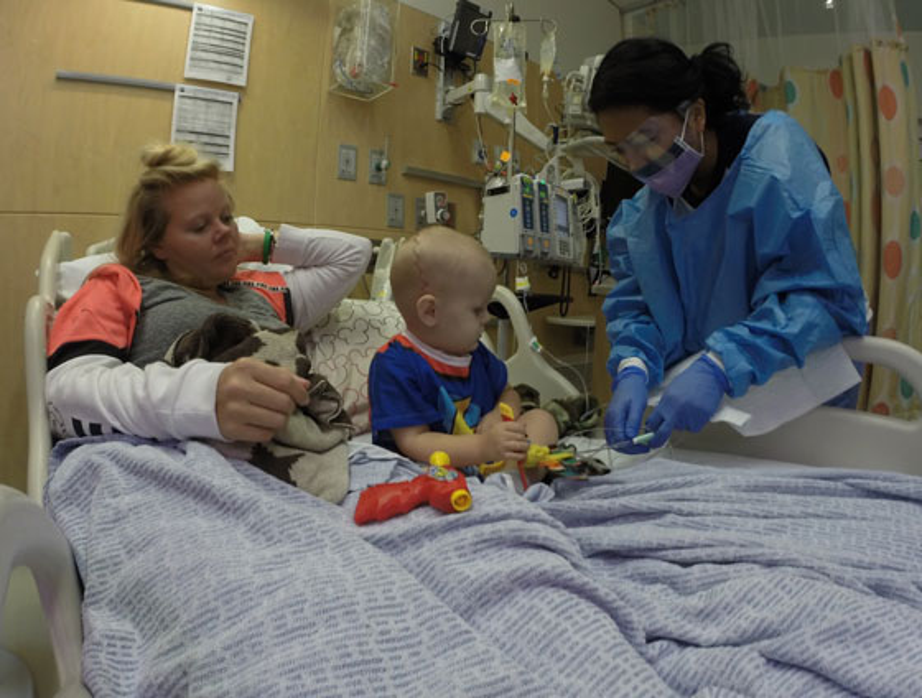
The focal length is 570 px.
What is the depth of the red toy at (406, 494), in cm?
80.8
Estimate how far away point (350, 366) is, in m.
1.67
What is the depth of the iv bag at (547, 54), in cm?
306.4
